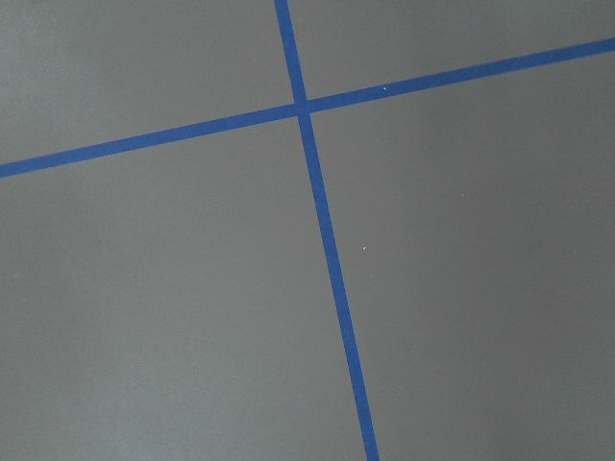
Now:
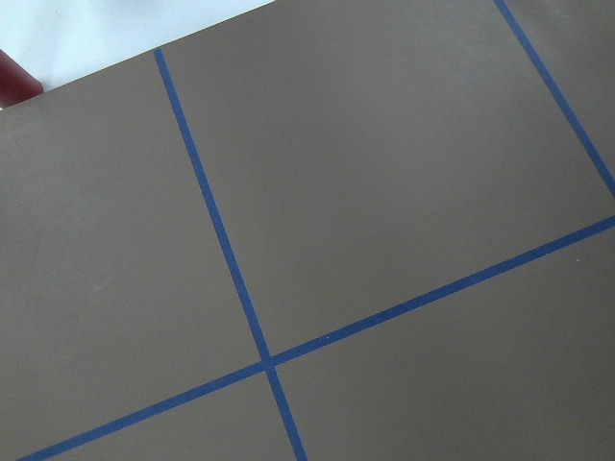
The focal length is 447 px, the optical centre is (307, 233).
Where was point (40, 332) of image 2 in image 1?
[0, 14]
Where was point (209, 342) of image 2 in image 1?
[229, 66]
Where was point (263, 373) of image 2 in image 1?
[295, 118]
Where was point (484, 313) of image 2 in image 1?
[590, 95]
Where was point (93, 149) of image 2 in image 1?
out of view
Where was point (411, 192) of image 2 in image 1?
out of view
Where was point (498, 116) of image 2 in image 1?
out of view
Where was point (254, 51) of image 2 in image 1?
out of view
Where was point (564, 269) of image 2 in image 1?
out of view
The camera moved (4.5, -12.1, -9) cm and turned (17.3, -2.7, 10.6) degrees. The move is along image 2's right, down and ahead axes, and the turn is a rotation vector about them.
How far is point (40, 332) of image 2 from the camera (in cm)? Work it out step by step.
Same point in image 1: (0, 14)
Lens distortion: small
Without the rotation = (0, 14) rotated by (-17.3, 2.7, -10.6) degrees = (32, 217)
Disparity in y = 217 - 332 = -115 px
Pixels from centre = 217 - 233 = -16 px
Depth = (focal length * move down - pixels from centre * move ahead) / disparity = (447 * (-12.1) - (-16) * (-9)) / (-115) = (-5408.7 - 144) / (-115) = -5552.7 / (-115) = 48.3 cm
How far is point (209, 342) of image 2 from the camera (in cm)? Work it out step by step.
Same point in image 1: (229, 66)
Lens distortion: small
Without the rotation = (229, 66) rotated by (-17.3, 2.7, -10.6) degrees = (239, 222)
Disparity in y = 222 - 342 = -120 px
Pixels from centre = 222 - 233 = -11 px
Depth = (focal length * move down - pixels from centre * move ahead) / disparity = (447 * (-12.1) - (-11) * (-9)) / (-120) = (-5408.7 - 99) / (-120) = -5507.7 / (-120) = 45.9 cm
